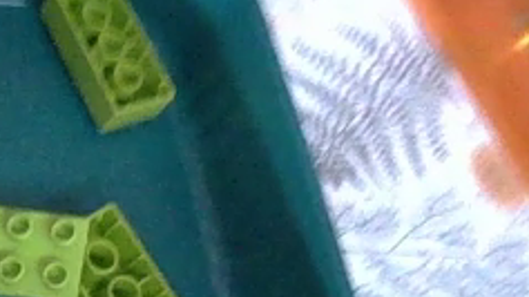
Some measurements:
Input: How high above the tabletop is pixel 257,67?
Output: around 2.3 inches
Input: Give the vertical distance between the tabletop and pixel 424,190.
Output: around 0.0 inches
